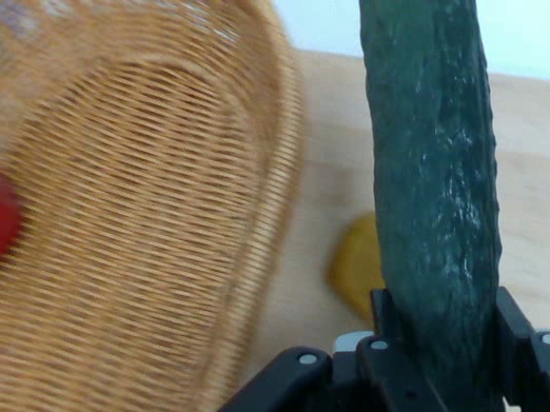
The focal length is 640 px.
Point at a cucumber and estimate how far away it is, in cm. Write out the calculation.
Location: (438, 200)
Opposite edges: (376, 214), (497, 205)
Span in the image = √((497 − 376)² + (214 − 205)²) = 121 px
Physical span ≈ 3.3 cm
Depth = focal length × physical span / span in the image = 640 × 3.3 / 121 = 17.5 cm
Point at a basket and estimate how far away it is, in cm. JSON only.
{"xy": [137, 241], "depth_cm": 36.9}
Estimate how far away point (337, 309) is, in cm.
34.0
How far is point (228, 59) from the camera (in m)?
0.380
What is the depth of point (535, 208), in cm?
33.2
